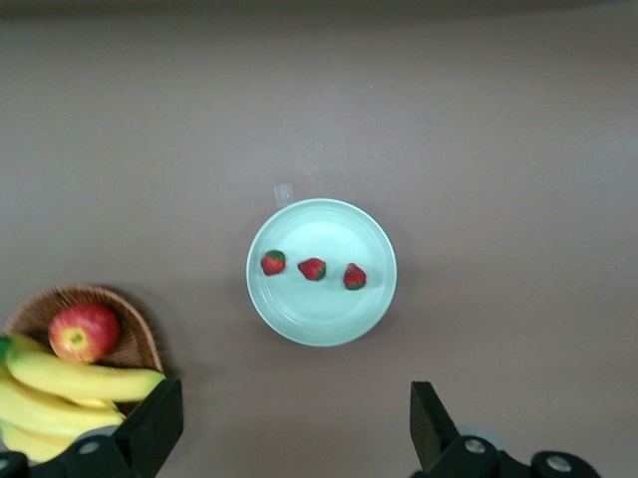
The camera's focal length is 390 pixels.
**Project the fingertip-to-brown wicker basket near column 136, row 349 vector onto the approach axis: how long is it?**
Approximately 35.2 cm

**Side of the red apple with respect to the end effector: left or right?**
Left

**Are my fingertips within 20 cm of the pale mint-green plate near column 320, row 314? True or false?**
False

**What forward distance along the gripper's axis separates the fingertips from the red apple?**
Approximately 29.7 cm

**What left-right shift would put the TCP in line with the brown wicker basket?**
24.5 cm to the left

